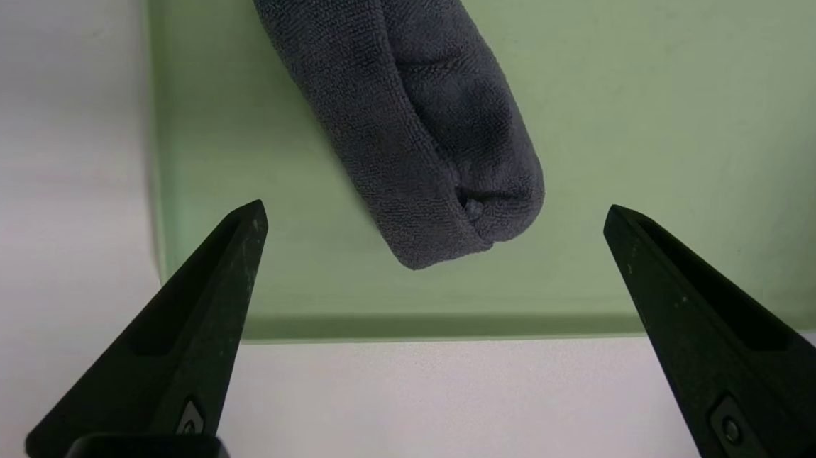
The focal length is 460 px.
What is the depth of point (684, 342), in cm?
8.9
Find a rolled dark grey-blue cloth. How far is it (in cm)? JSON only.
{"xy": [406, 112], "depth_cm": 13.7}
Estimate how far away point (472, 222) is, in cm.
15.7
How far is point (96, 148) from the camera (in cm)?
17.6
